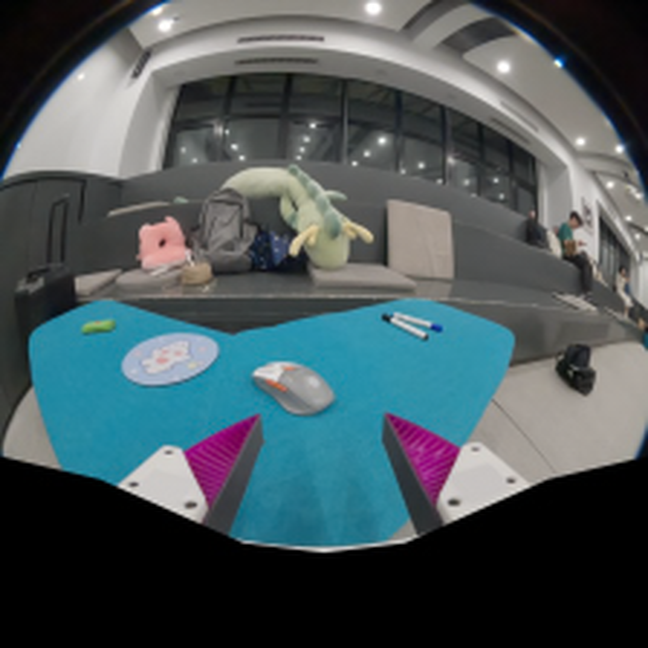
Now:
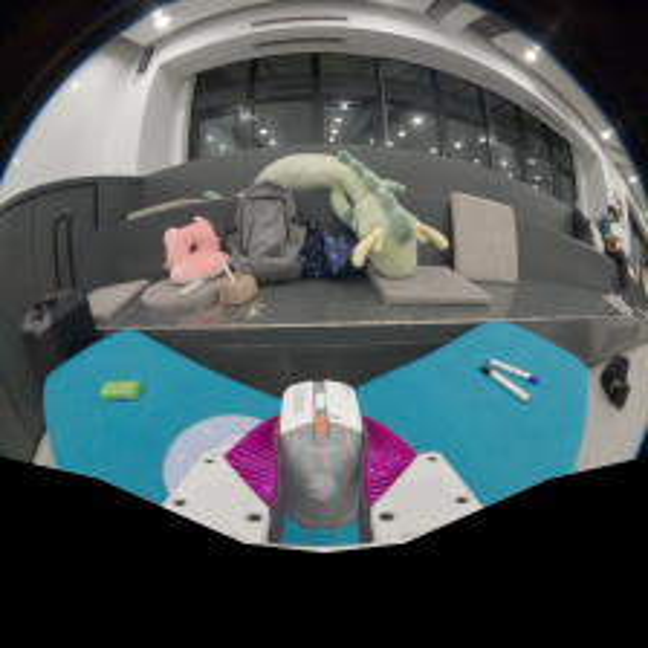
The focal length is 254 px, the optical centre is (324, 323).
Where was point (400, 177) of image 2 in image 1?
[345, 189]
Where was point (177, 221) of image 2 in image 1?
[151, 219]
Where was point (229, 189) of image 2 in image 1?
[197, 196]
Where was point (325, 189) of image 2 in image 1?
[276, 197]
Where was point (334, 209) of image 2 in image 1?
[281, 214]
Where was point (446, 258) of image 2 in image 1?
[380, 257]
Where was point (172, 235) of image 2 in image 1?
[145, 231]
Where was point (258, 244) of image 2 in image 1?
[216, 239]
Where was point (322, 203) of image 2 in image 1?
[273, 210]
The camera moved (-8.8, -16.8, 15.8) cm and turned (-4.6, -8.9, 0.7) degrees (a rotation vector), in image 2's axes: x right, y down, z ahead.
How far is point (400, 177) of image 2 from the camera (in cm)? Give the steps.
Match in image 1: (345, 189)
Lens distortion: too large to triangulate
Depth ≈ 152.1 cm
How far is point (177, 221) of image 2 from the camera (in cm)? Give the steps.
Match in image 1: (151, 219)
Lens distortion: too large to triangulate
Depth ≈ 106.9 cm
